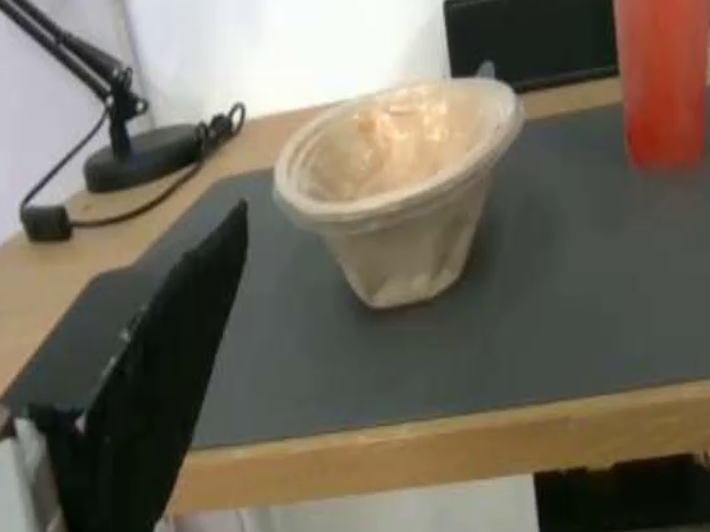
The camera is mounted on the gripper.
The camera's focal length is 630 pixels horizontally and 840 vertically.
What distance separates the surface at 19,102 from the surface at 586,362? Report lengths in centimetres. Answer: approx. 95.8 cm
the depth at the surface at 182,128? Report lengths in centimetres. Answer: approx. 83.7 cm
If you measured straight from the surface at 182,128 to the surface at 288,379 with a ruler, what would you get? Report lengths in centimetres. Answer: approx. 55.6 cm
Under 200 cm from the camera, the surface at 24,81? Answer: yes
Could you estimate how far the surface at 19,102 is from the camera? Report lengths in centimetres. Answer: approx. 99.3 cm
Which is farther out, the surface at 420,77 or the surface at 586,362? Answer: the surface at 420,77
Farther one, the surface at 288,379 or the surface at 518,12? Answer: the surface at 518,12
Distance of the surface at 420,77 relative to the surface at 24,81? Report lengths in centimetres. Answer: approx. 58.7 cm
